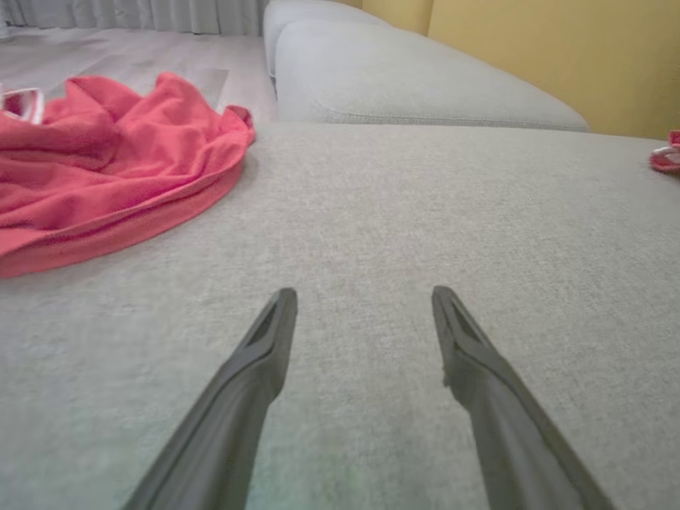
Can you tell how much farther the camera is from the surface at (528, 123) than from the surface at (32, 114)?
[A] 339 mm
[B] 215 mm
[C] 534 mm

[A] 339 mm

Q: distance between the surface at (341, 255) and the surface at (528, 123)?
[A] 284 mm
[B] 572 mm

[B] 572 mm

Which is nearer in depth, the surface at (122, 391) or the surface at (341, 255)?
[A] the surface at (341, 255)
[B] the surface at (122, 391)

[B] the surface at (122, 391)

What's the depth of the surface at (82, 304) in this frame?
[A] 308 mm
[B] 68 mm
[C] 145 mm

[C] 145 mm

The surface at (477, 216) or the surface at (552, 149), farther from camera?
[A] the surface at (552, 149)
[B] the surface at (477, 216)

[A] the surface at (552, 149)

How far is the surface at (122, 391) to the surface at (32, 114)?
[A] 238 mm
[B] 424 mm
[C] 134 mm
[D] 75 mm

[A] 238 mm

